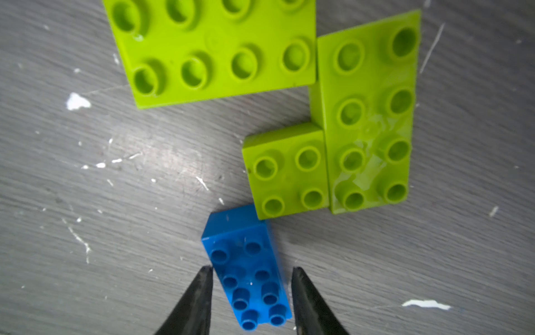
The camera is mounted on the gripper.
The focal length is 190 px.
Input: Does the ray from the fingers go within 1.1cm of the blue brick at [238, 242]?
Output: No.
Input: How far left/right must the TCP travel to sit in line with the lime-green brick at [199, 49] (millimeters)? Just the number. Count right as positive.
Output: -24
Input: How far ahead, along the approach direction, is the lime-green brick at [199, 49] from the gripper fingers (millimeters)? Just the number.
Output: 5
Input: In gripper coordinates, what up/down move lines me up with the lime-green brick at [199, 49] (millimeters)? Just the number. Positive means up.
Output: 93
